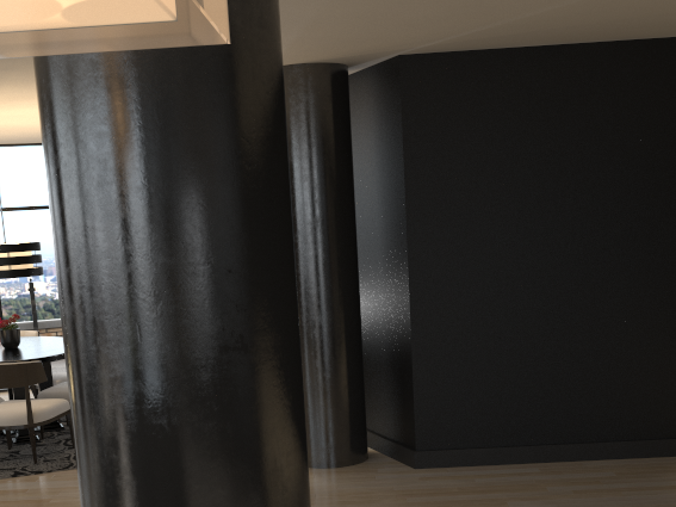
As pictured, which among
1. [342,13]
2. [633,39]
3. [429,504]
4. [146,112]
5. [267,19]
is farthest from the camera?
[633,39]

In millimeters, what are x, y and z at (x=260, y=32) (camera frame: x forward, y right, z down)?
(3548, -250, -699)

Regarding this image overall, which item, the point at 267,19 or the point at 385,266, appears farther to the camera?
the point at 385,266

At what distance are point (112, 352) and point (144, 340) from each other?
0.11m

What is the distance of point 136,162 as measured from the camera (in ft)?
10.7

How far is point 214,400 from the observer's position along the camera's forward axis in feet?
11.0

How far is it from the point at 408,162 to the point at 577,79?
119 centimetres

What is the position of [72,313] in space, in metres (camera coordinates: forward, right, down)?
(3.31, -0.83, 0.19)

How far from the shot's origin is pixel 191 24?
1.95m

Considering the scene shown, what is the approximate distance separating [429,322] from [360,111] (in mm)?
1638

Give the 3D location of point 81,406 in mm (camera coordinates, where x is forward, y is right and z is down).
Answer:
(3320, -818, 482)

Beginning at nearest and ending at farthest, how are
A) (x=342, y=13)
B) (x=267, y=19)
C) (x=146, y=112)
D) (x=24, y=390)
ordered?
1. (x=146, y=112)
2. (x=267, y=19)
3. (x=342, y=13)
4. (x=24, y=390)

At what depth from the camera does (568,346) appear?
7091mm

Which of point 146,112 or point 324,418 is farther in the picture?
point 324,418

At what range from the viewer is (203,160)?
3345 mm

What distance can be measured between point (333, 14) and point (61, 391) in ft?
15.2

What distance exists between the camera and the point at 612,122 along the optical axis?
277 inches

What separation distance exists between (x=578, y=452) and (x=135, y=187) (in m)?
4.72

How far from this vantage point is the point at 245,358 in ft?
11.3

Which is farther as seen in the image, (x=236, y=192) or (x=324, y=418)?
(x=324, y=418)

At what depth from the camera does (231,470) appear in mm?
3387

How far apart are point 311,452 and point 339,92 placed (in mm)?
2458

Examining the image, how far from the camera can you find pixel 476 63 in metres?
7.05
